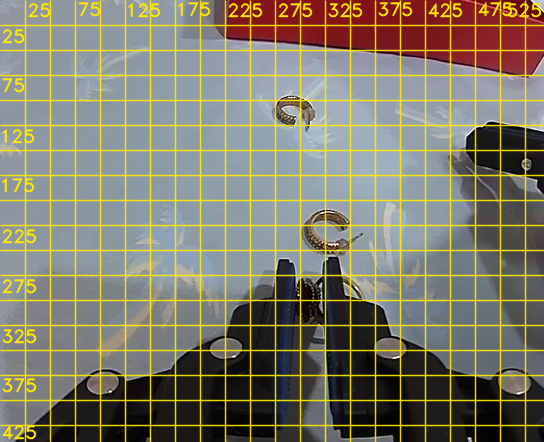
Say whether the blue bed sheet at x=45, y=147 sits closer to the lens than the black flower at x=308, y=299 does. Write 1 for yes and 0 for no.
0
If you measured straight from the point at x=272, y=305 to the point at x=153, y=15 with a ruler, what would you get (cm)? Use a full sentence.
The distance from the point at x=272, y=305 to the point at x=153, y=15 is 20.9 centimeters.
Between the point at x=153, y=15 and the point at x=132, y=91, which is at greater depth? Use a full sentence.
Of the point at x=153, y=15 and the point at x=132, y=91, the camera is farther from the point at x=153, y=15.
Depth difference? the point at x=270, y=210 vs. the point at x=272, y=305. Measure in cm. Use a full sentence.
Behind the point at x=272, y=305, at a greater camera distance, sits the point at x=270, y=210, by 5.7 centimeters.
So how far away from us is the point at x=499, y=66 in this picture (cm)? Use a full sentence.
The distance from the camera to the point at x=499, y=66 is 24.7 centimeters.
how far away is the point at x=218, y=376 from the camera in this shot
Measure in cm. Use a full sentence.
From where the picture was taken, the point at x=218, y=376 is about 7.4 centimeters away.
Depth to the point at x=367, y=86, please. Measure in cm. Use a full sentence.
The camera sees the point at x=367, y=86 at a depth of 21.1 centimeters.
